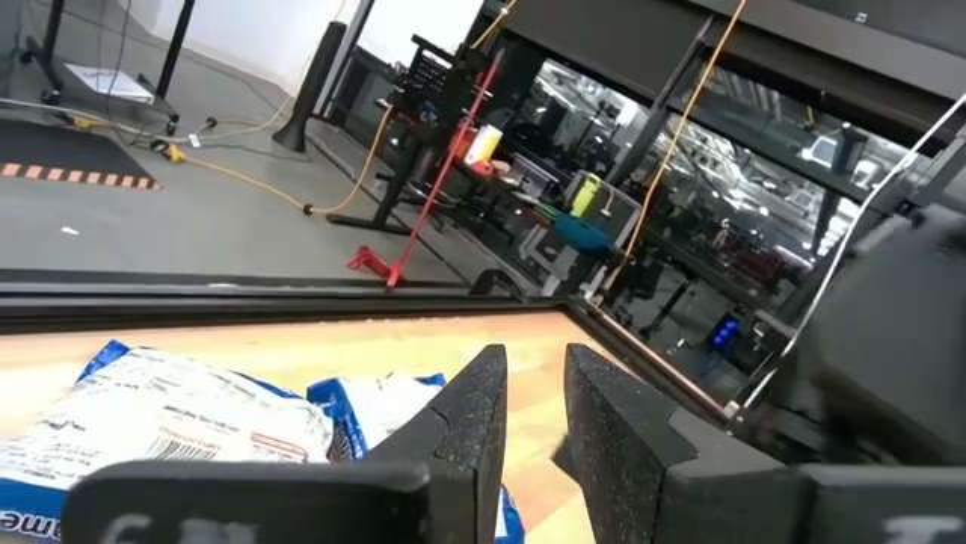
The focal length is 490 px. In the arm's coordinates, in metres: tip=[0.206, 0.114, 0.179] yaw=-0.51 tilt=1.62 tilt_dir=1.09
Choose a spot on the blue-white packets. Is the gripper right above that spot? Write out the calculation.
Blue-white packets: pixel (168, 416)
Spot straight below the gripper: below the picture
Offset right in the picture ≈ -0.093 m
Offset up in the picture ≈ 0.095 m
Picture right, in the arm's axes = (cos(yaw), sin(yaw)) = (cos(-0.51), sin(-0.51)) = (0.873, -0.488)
Picture up, in the arm's axes = (-sin(yaw), cos(yaw)) = (0.488, 0.873)
Move = offset right * picture right + offset up * picture up = -0.093 * (0.873, -0.488) + 0.095 * (0.488, 0.873) = (-0.035, 0.128) m
New position = tip + move = (0.206, 0.114) + (-0.035, 0.128) = (0.171, 0.242) m
Length of the move = sqrt((-0.035)^2 + 0.128^2) = 0.133 m
Lined up (within 0.02 m)? 0.133 >= 0.02, so no
